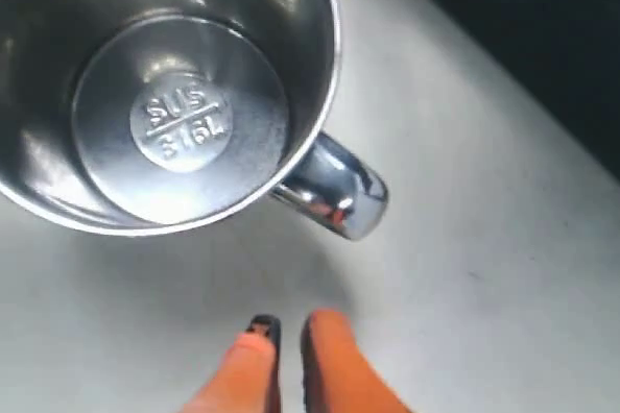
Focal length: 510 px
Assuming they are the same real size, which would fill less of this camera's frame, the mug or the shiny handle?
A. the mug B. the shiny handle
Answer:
A.
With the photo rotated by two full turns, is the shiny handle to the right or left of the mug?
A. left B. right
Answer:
B.
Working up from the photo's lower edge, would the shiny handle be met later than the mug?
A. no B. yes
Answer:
A.
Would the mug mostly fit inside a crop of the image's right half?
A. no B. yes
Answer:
A.
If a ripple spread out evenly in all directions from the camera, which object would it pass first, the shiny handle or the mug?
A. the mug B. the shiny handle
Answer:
B.
